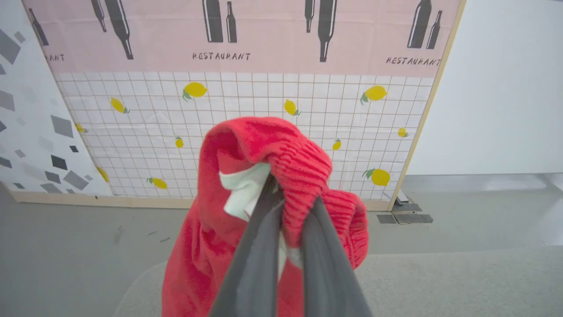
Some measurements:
Q: Is it the case that the spot at pixel <475, 268> is closer to the camera than the spot at pixel <248, 86>? Return JSON.
A: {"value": true}
Q: Is the spot at pixel <217, 33> farther from the camera than the spot at pixel <468, 191>, or is it the other way around? Return JSON.
A: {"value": "spot at pixel <468, 191>"}
Q: How far away does the spot at pixel <515, 172> sit from the point where this was shot? Measure in mm. Return JSON.
A: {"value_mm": 1117}
Q: From this vantage point, how far off is the spot at pixel <55, 305>? Measure in mm. Return JSON.
A: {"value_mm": 662}
Q: Is the gap between the camera and the spot at pixel <409, 97> smaller than 400 mm? Return JSON.
A: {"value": false}
Q: How far do you reckon the spot at pixel <217, 33> is from the spot at pixel <55, 305>? Measure in mm. Return JSON.
A: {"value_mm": 1027}
